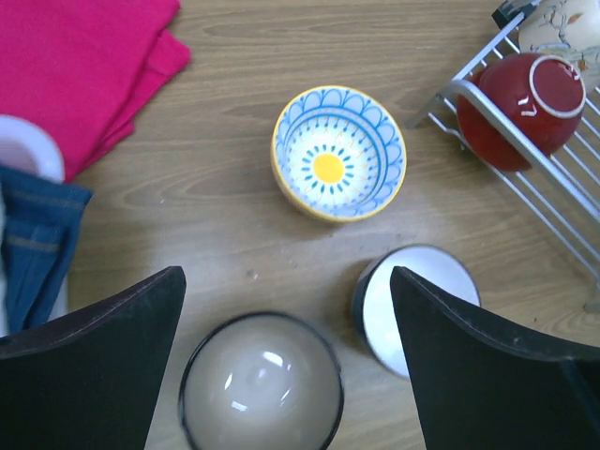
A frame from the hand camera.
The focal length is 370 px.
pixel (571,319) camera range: 41 cm.
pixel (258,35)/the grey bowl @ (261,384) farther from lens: Pixel (258,35).
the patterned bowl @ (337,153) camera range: 36 cm.
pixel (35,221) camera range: 22 cm.
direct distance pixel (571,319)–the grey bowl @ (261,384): 35 cm.
